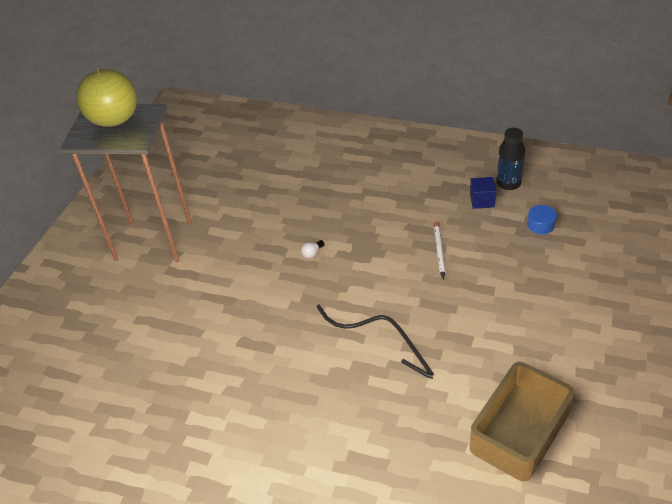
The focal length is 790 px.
Measured point to point, the bulb at (311, 249) and the tray at (521, 420) are 0.43 m apart.
The bulb at (311, 249) appears at a camera distance of 1.26 m.
Relative to the camera, the surface at (663, 242) sits at a depth of 1.24 m.
Of the surface at (253, 167) and the surface at (87, 118), the one sitting further away is the surface at (253, 167).
Between the surface at (505, 287) and the tray at (521, 420), the greater distance from the camera belongs to the surface at (505, 287).
